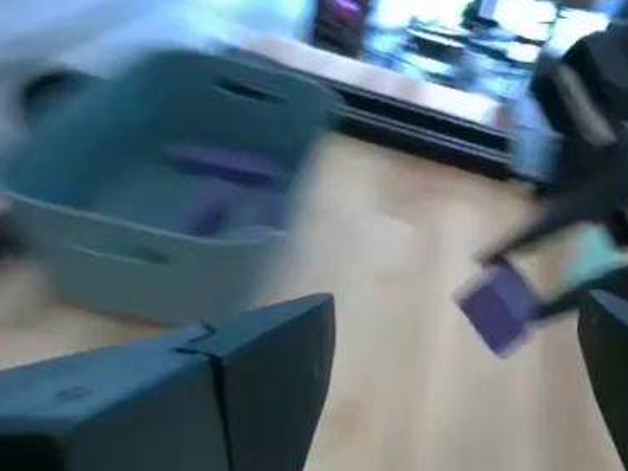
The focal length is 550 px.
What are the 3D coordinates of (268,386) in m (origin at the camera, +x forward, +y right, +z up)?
(0.074, -0.006, -0.020)

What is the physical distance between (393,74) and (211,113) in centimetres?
29.1

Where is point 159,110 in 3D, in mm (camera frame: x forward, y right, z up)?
(421, -111, 92)

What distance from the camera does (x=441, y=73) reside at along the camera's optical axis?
2.502 meters

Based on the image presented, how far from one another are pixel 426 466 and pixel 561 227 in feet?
0.451

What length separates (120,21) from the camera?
2.714 meters

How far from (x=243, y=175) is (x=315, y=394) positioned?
1.114 feet

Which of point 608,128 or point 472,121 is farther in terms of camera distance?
point 472,121

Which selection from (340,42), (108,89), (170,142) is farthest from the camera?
(340,42)

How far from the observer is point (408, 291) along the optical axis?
0.364 m

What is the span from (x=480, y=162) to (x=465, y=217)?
0.081m

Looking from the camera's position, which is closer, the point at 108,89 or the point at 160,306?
the point at 160,306

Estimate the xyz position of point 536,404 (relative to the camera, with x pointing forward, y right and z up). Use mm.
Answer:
(304, 130, -99)

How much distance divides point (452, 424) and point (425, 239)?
0.157 m

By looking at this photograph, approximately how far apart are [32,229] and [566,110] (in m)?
0.266

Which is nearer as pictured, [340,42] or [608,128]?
[608,128]

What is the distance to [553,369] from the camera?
1.070 feet

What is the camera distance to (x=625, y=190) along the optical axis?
0.704 feet

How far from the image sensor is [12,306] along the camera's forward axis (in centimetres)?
31.6

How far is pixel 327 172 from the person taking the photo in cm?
46.2

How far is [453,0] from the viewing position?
2.884 metres

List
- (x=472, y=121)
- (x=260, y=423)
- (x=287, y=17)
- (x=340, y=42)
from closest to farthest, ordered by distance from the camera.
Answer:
(x=260, y=423)
(x=472, y=121)
(x=340, y=42)
(x=287, y=17)

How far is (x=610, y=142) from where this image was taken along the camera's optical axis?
0.226 metres
